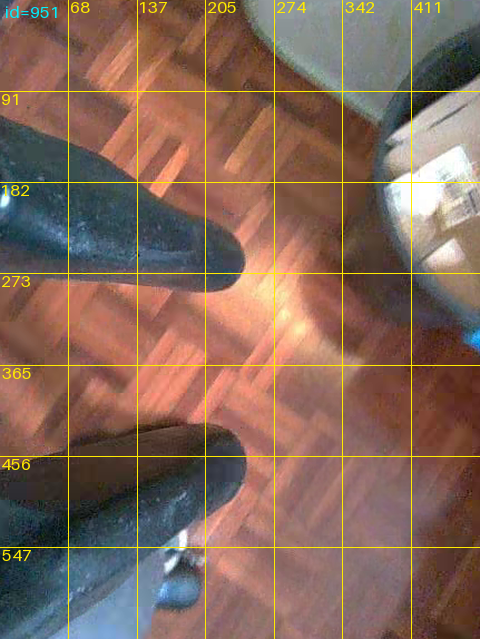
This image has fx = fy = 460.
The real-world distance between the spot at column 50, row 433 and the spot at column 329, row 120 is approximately 59.9 centimetres.
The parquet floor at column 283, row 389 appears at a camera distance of 62.9 centimetres.
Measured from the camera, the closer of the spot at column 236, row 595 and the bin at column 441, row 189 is the bin at column 441, row 189.
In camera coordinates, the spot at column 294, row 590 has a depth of 60.1 centimetres.
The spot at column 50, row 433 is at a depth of 62.1 centimetres.
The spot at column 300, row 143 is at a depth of 65.5 centimetres.
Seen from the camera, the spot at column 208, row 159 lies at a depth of 65.7 centimetres.
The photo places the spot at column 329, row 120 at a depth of 65.5 centimetres.
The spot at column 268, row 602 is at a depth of 60.0 centimetres.
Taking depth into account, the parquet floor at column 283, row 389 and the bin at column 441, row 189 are 32.2 centimetres apart.
